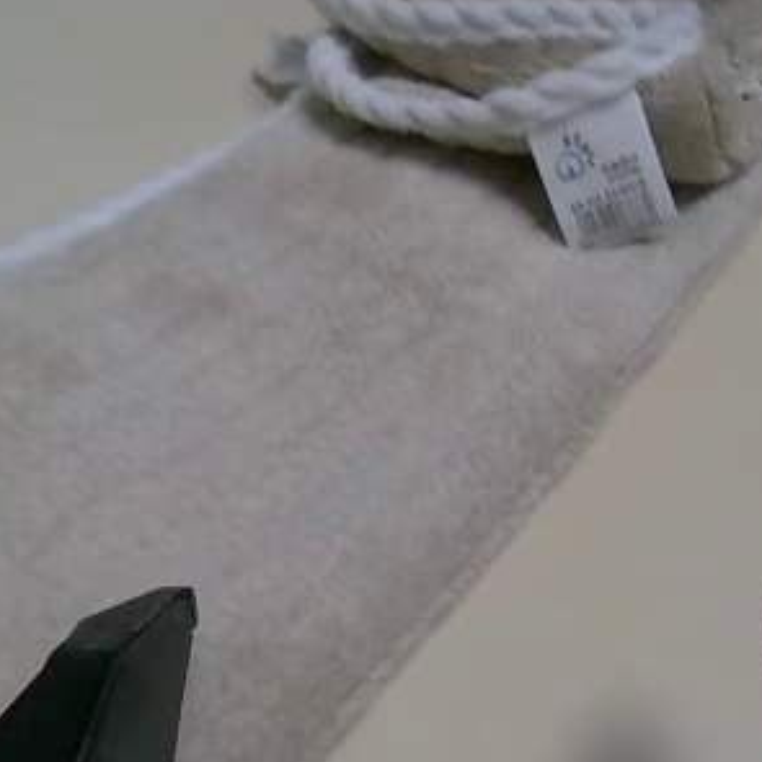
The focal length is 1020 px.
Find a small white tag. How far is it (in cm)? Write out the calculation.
Location: (597, 153)
Endpoints: (580, 112), (629, 240)
Size in pixels = √((629 - 580)² + (240 - 112)²) = 137 px
True size ≈ 3.3 cm
Depth = focal length × true size / size in pixels = 1020 × 3.3 / 137 = 24.6 cm
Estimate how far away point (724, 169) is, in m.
0.255
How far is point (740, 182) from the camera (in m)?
0.276
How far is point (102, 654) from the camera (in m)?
0.098
